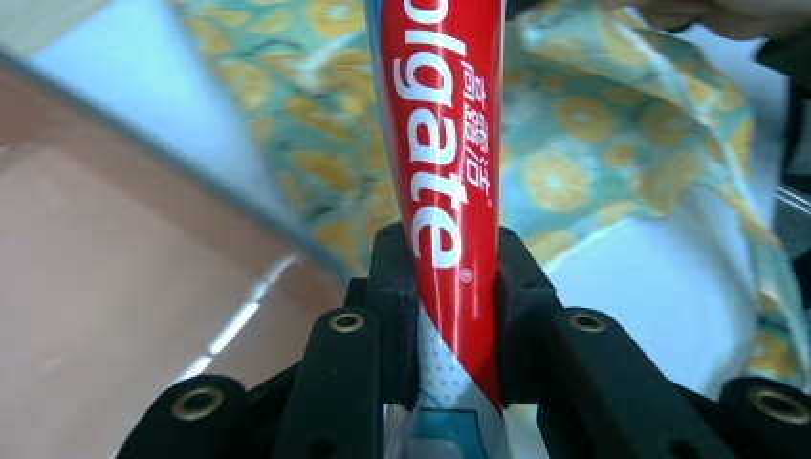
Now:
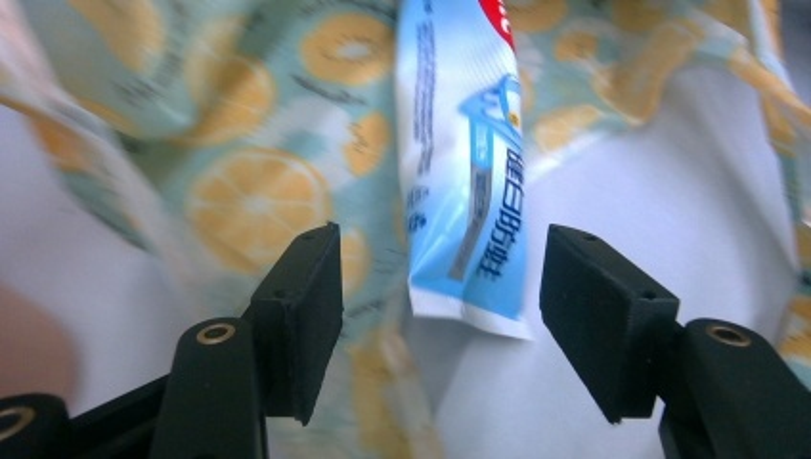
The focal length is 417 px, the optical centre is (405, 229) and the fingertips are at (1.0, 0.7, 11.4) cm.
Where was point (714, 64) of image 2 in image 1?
[710, 188]
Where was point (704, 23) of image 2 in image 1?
[703, 160]
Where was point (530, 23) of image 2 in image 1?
[589, 136]
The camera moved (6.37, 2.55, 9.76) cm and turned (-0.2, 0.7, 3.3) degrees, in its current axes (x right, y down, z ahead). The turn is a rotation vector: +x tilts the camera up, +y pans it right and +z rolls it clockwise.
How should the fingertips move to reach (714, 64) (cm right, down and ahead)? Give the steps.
Same point in image 1: (710, 188)
Lens distortion: small
With the camera's turn undone = (710, 188) rotated by (0.2, -0.7, -3.3) degrees = (700, 170)
Disparity in y = 170 - 64 = 106 px
Pixels from centre = 170 - 229 = -59 px
Depth = (focal length × move down - pixels from centre × move ahead) / disparity = (417 × 2.55 - (-59) × 9.76) / 106 = (1063.35 - (-575.84)) / 106 = 1639.19 / 106 = 15.5 cm
Right of the camera = (x - centre x) × depth / focal length = (714 - 405) × 15.5 / 417 = 11.5 cm
Down from the camera = (y - centre y) × depth / focal length = (64 - 229) × 15.5 / 417 = -6.1 cm
From the fingertips = (right, down, depth) - fingertips = (11.5, -6.1, 15.5) - (1.0, 0.7, 11.4) = (10.5, -6.8, 4.1) cm
Between the fingers? no
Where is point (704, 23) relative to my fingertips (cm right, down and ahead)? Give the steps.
Same point in image 1: (703, 160)
Lens distortion: small
With the camera's turn undone = (703, 160) rotated by (0.2, -0.7, -3.3) degrees = (691, 142)
Disparity in y = 142 - 23 = 119 px
Pixels from centre = 142 - 229 = -87 px
Depth = (focal length × move down - pixels from centre × move ahead) / disparity = (417 × 2.55 - (-87) × 9.76) / 119 = (1063.35 - (-849.12)) / 119 = 1912.47 / 119 = 16.1 cm
Right of the camera ≈ 11.7 cm
Down from the camera ≈ -8.1 cm
From the fingertips = (right, down, depth) - fingertips = (11.7, -8.1, 16.1) - (1.0, 0.7, 11.4) = (10.7, -8.8, 4.7) cm
Between the fingers? no
